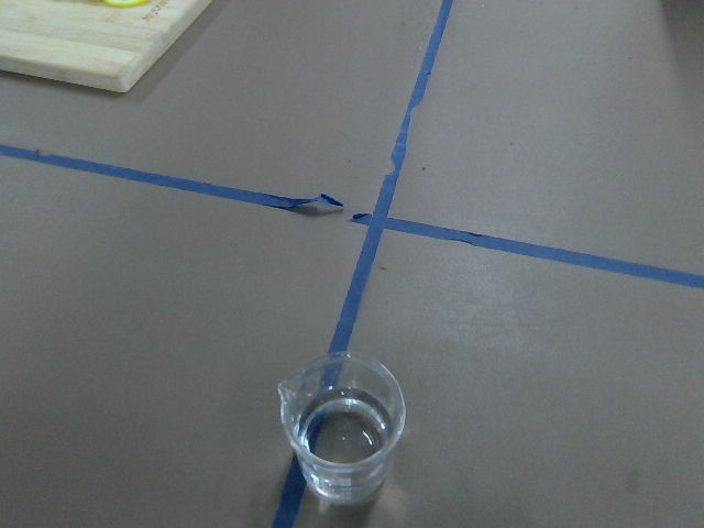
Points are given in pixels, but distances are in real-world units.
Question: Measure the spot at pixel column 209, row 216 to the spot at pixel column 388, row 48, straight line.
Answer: approx. 24.2 cm

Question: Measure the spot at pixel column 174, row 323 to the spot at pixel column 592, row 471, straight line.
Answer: approx. 23.6 cm

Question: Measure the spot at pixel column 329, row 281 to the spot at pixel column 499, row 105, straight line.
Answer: approx. 22.1 cm

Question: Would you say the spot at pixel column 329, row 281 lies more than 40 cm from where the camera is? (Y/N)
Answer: N

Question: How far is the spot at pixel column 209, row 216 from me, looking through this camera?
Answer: approx. 34.8 cm

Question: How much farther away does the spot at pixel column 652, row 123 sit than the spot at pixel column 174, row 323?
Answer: approx. 10.4 cm

